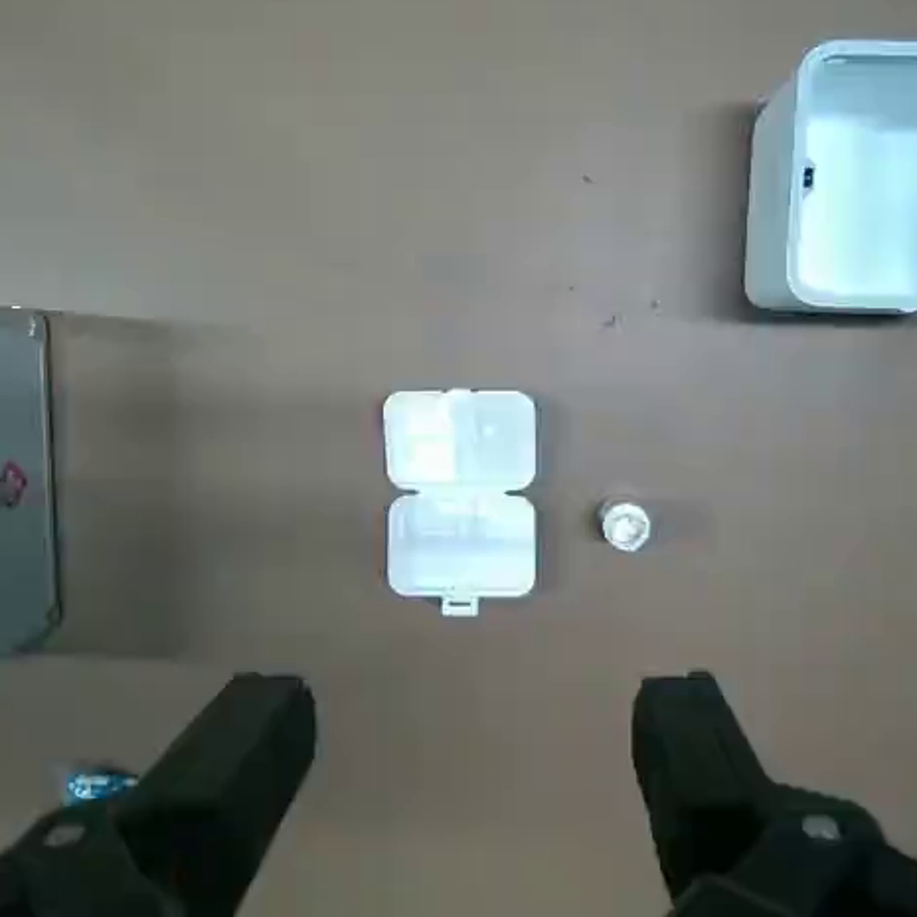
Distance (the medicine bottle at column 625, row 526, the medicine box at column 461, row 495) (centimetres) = 12.4
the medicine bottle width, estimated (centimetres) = 3.8
